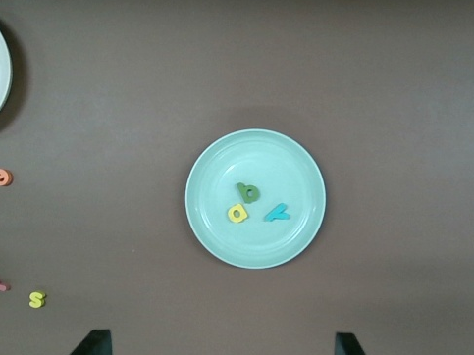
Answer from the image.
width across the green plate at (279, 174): 19.9 cm.
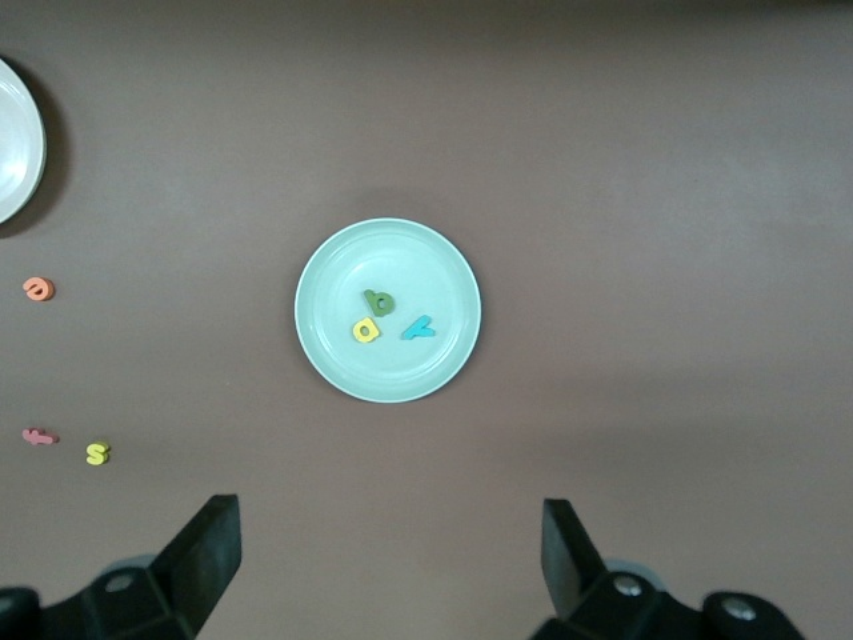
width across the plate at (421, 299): 19.9 cm.
